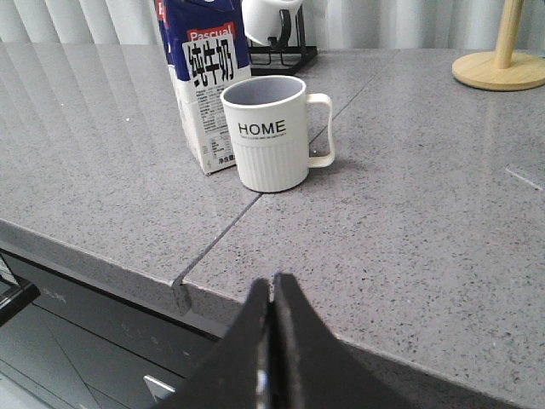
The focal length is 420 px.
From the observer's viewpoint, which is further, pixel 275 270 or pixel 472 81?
pixel 472 81

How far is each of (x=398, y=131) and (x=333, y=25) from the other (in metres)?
0.39

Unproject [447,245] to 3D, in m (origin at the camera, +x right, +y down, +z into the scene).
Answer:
(0.140, 0.040, 0.331)

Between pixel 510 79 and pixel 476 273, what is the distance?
361mm

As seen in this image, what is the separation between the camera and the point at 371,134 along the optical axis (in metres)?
0.51

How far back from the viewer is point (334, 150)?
441mm

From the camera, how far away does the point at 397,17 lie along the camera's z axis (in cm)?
75.5

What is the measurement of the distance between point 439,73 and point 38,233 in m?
0.57

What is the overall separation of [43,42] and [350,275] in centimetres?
133.0

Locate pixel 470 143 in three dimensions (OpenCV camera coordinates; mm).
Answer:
(216, -55, 455)

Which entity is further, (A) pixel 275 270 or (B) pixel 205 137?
(B) pixel 205 137

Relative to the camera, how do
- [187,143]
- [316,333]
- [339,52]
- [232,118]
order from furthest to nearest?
[339,52], [187,143], [232,118], [316,333]

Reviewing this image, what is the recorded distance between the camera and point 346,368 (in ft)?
0.23

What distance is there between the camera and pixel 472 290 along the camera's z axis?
293mm

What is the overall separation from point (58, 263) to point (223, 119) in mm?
228

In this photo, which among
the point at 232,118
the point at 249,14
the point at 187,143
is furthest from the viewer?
the point at 249,14

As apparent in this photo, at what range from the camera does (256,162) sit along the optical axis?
1.327ft

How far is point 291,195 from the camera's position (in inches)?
16.57

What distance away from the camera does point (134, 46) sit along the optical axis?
3.509 ft

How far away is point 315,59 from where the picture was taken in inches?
30.52

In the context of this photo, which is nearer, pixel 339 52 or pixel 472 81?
pixel 472 81

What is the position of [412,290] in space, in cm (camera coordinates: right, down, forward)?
(10.2, 6.8, 30.0)

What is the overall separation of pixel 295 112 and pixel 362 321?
0.19m
